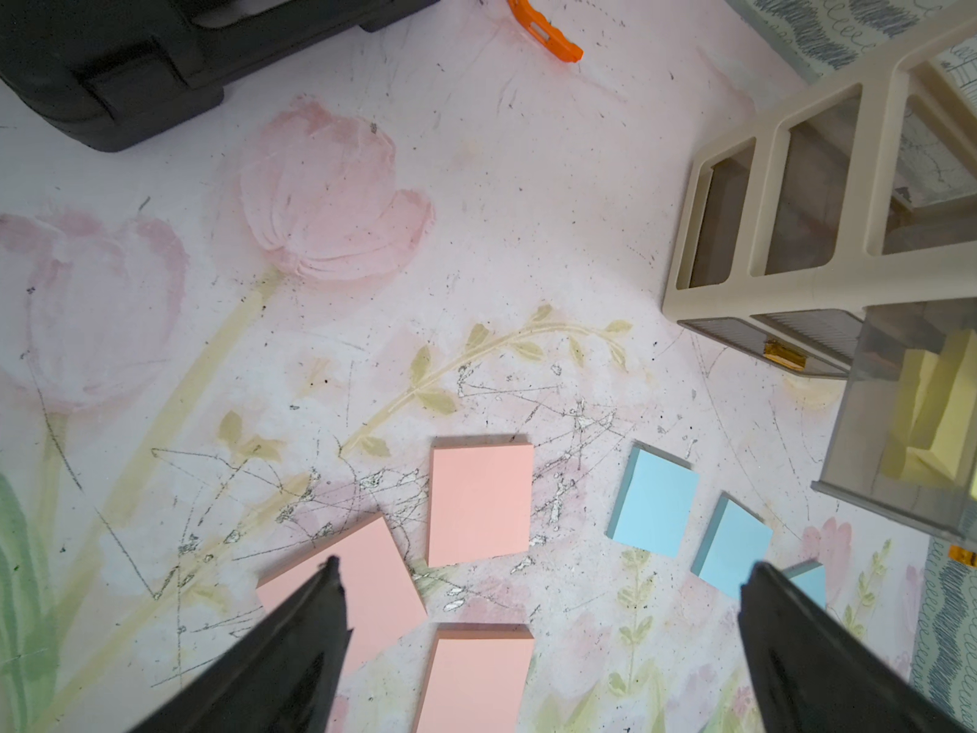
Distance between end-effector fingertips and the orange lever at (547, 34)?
0.353 meters
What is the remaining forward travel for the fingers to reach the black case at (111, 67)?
0.147 meters
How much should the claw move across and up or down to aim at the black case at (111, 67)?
Left 0.186 meters, up 0.112 meters
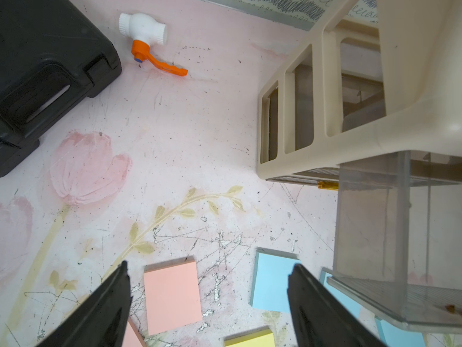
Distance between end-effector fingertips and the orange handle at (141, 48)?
0.336 meters
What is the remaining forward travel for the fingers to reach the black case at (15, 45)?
0.223 meters
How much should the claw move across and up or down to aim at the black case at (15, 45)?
Left 0.244 meters, up 0.099 meters
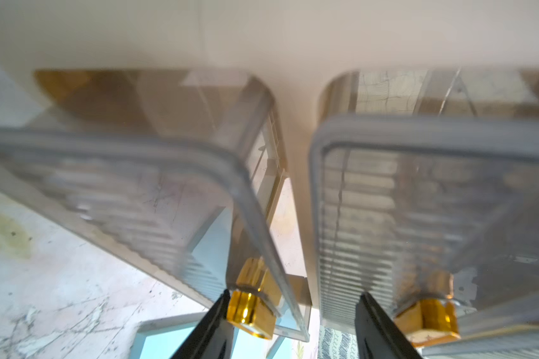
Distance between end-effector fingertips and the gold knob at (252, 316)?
0.020 meters
